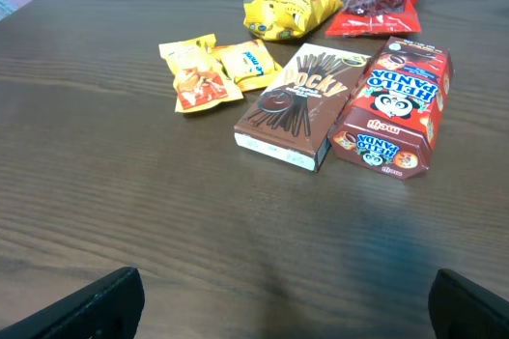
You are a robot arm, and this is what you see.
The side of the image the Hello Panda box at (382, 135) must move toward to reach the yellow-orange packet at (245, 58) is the left.
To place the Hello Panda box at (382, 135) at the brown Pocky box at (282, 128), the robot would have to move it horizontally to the left in the image.
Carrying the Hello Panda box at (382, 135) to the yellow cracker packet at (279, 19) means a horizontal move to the left in the frame.
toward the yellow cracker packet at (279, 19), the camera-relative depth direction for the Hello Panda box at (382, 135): farther
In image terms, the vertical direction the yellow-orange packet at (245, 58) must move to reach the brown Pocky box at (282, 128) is down.
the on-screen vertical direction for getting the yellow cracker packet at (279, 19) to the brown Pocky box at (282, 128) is down
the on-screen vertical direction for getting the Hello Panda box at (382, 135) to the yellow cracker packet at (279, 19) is up
